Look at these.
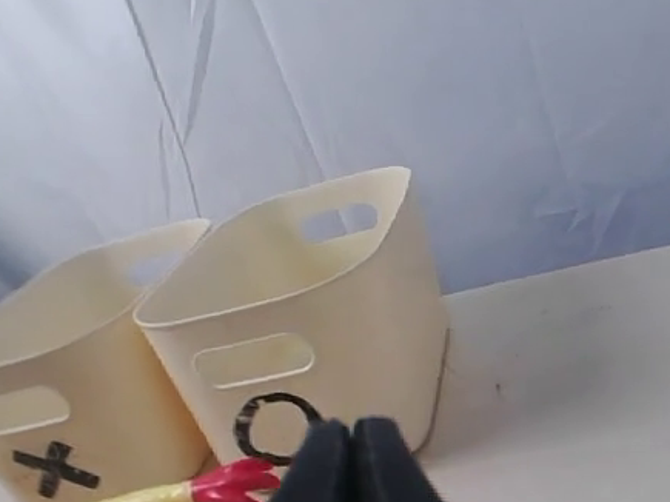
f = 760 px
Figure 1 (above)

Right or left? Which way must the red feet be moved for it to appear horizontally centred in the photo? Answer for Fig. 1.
Right.
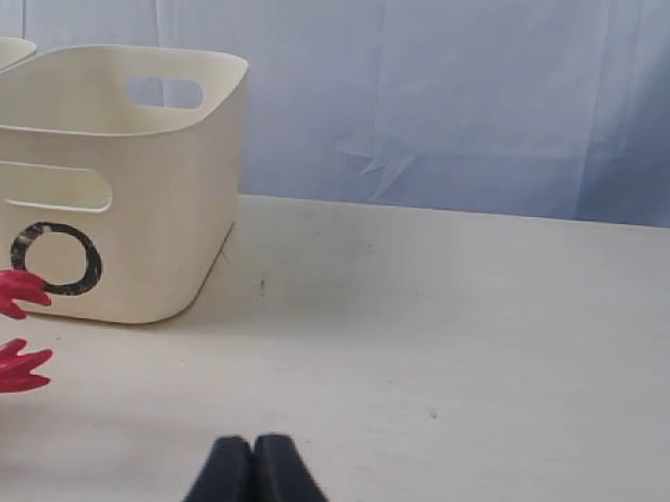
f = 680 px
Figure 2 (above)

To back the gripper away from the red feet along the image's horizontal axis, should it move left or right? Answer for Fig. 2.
Right.
